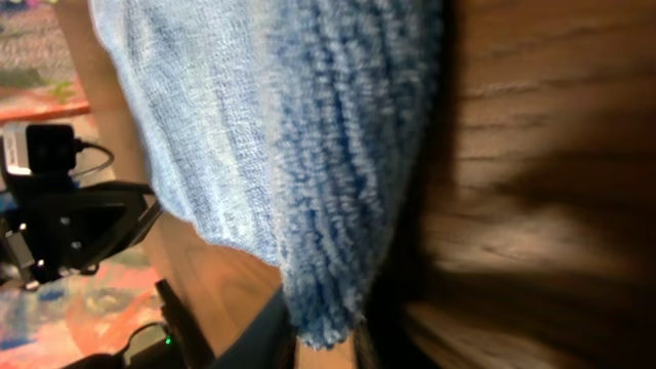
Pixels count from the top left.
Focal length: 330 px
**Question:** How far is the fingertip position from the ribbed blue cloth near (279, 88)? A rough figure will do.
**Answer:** About 6 centimeters.

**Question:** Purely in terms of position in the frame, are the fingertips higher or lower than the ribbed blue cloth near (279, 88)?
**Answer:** Lower.

